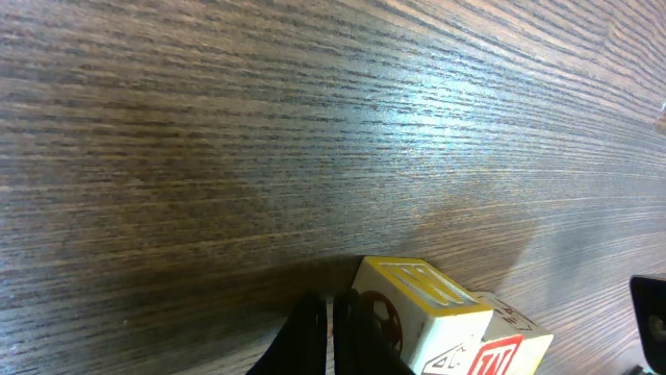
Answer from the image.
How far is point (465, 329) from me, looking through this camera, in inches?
about 3.5 inches
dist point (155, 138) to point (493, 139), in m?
about 0.105 metres
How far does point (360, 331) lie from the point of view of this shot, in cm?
about 6.9 centimetres
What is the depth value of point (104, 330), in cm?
about 7.0 centimetres
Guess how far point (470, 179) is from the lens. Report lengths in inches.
about 4.7 inches
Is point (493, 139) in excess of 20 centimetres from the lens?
no
